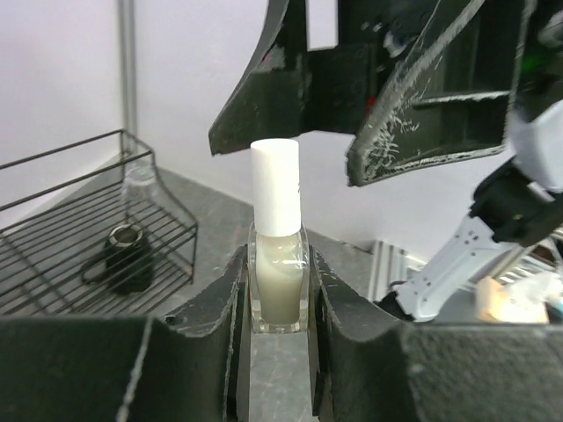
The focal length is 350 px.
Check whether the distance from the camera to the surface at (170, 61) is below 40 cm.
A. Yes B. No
B
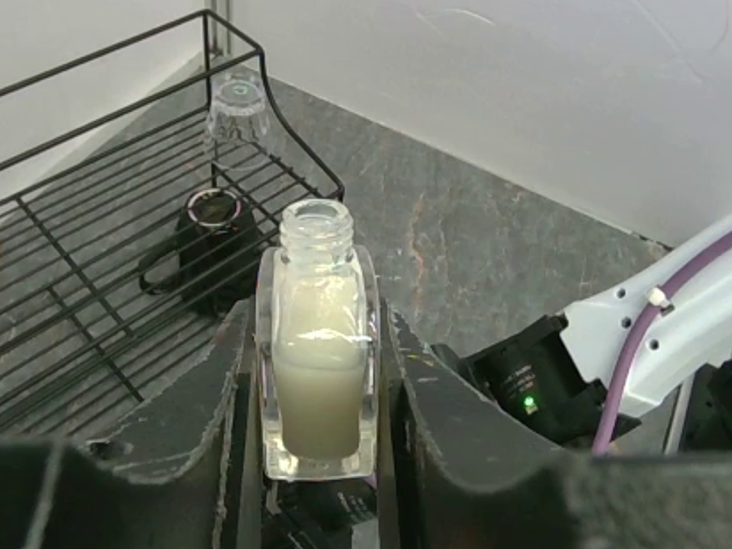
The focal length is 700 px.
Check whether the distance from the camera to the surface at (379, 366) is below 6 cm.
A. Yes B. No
B
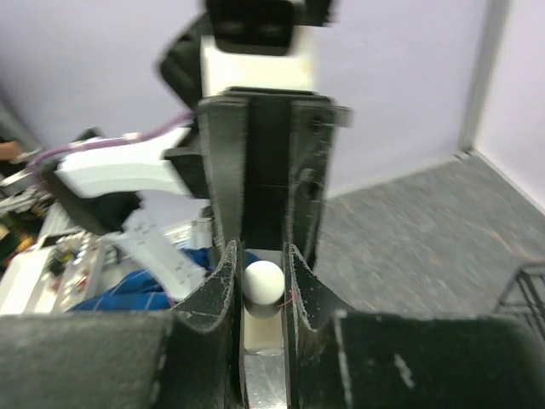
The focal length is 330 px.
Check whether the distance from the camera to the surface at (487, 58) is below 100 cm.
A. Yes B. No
A
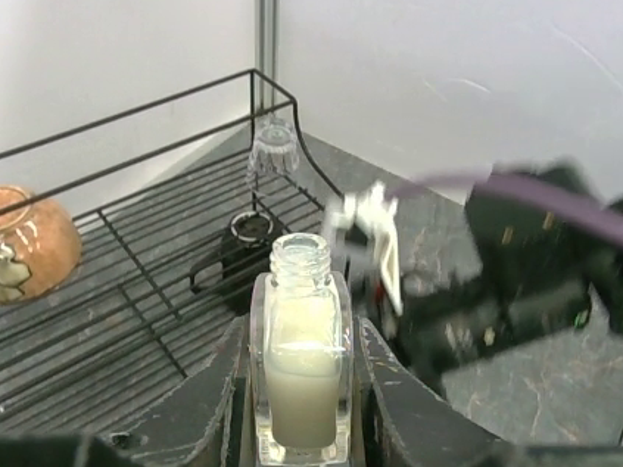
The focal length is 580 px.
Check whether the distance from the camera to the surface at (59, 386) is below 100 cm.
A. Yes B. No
A
